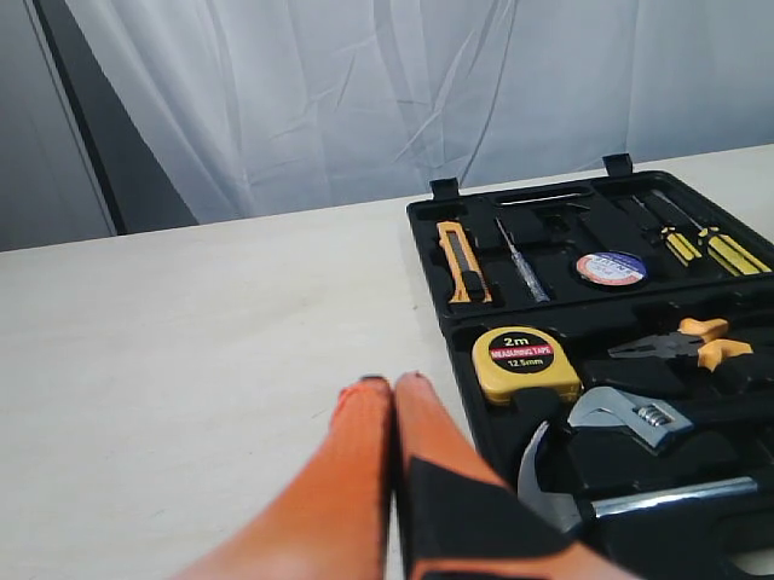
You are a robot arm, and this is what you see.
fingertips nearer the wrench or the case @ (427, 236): The wrench
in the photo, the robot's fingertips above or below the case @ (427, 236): Below
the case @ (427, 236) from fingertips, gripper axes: Right by 1.5 inches, then down by 3.9 inches, then forward by 16.9 inches
